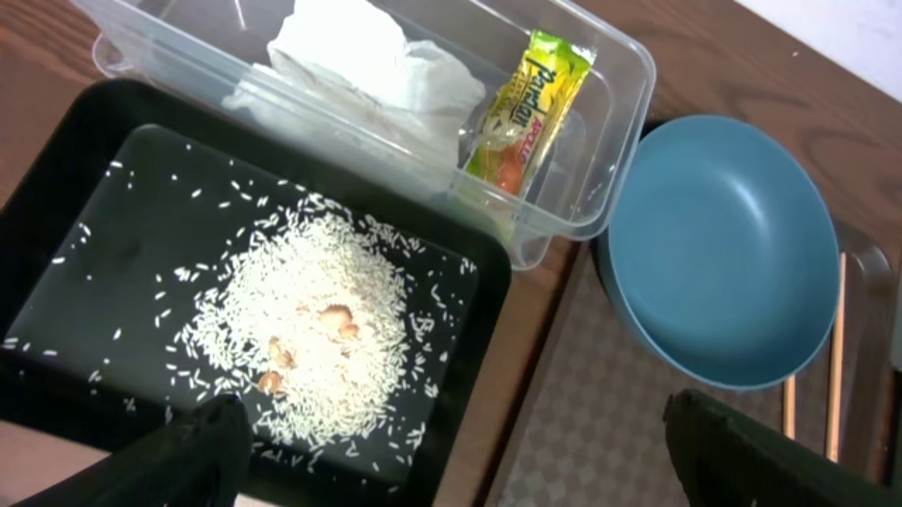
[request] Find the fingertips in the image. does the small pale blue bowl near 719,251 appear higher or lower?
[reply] Higher.
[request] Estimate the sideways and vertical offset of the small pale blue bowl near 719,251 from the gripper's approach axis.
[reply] Right by 222 millimetres / down by 93 millimetres.
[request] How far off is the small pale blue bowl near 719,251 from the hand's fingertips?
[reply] 364 millimetres.
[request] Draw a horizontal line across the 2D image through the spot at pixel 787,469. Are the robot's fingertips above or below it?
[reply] Above.
